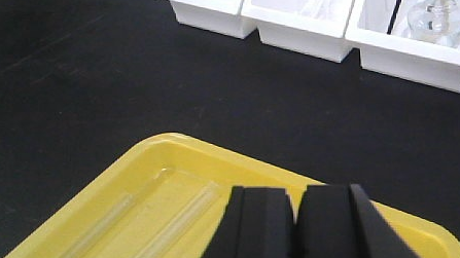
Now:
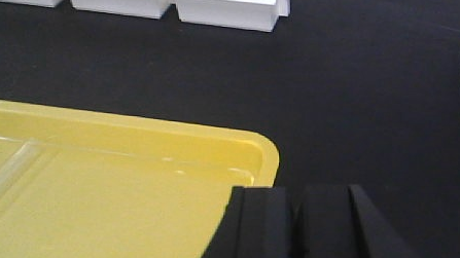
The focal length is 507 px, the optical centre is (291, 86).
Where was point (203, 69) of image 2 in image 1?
[382, 129]
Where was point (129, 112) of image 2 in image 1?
[302, 166]
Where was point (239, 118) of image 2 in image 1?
[418, 197]
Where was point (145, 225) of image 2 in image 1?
out of view
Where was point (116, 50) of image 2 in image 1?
[296, 94]
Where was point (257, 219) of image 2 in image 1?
on the gripper
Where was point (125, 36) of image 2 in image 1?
[305, 79]
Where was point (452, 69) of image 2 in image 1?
out of view
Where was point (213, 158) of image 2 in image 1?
hidden
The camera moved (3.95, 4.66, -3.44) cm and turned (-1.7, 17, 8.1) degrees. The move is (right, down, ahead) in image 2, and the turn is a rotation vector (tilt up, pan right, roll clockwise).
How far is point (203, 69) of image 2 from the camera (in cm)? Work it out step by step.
Same point in image 1: (382, 129)
Lens distortion: small
Without the rotation = (382, 129) rotated by (1.7, -17, -8.1) degrees = (235, 111)
Parallax in y = 111 - 69 = 42 px
Pixels from centre = 111 - 86 = 25 px
Depth = (focal length · move down - pixels from centre · move ahead) / parallax = (507 · 4.66 - 25 · (-3.44)) / 42 = (2362.62 - (-86)) / 42 = 2448.62 / 42 = 58.3 cm
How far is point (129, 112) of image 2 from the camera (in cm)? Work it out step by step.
Same point in image 1: (302, 166)
Lens distortion: small
Without the rotation = (302, 166) rotated by (1.7, -17, -8.1) degrees = (159, 162)
Parallax in y = 162 - 112 = 50 px
Pixels from centre = 162 - 86 = 76 px
Depth = (focal length · move down - pixels from centre · move ahead) / parallax = (507 · 4.66 - 76 · (-3.44)) / 50 = (2362.62 - (-261.44)) / 50 = 2624.06 / 50 = 52.5 cm
